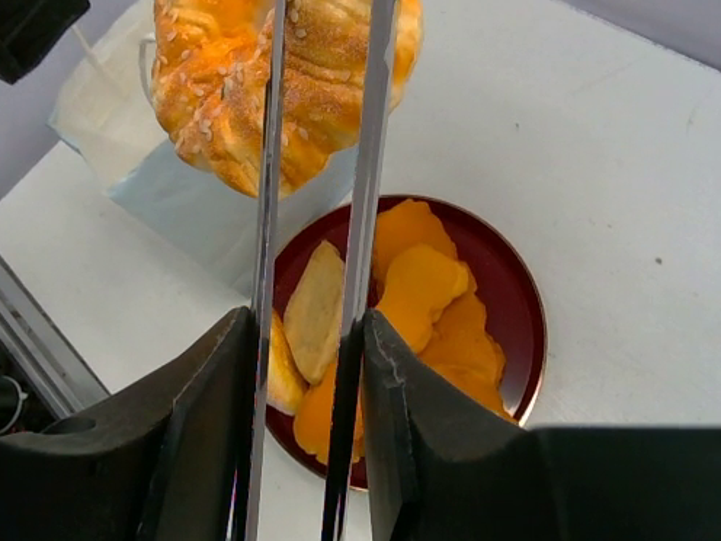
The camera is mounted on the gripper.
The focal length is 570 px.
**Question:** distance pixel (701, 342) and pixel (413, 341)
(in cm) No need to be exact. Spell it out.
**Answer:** Twenty-seven centimetres.

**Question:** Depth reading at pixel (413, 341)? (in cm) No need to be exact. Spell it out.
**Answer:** Fifty-one centimetres.

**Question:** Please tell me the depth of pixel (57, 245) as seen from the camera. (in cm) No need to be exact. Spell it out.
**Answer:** Seventy-three centimetres.

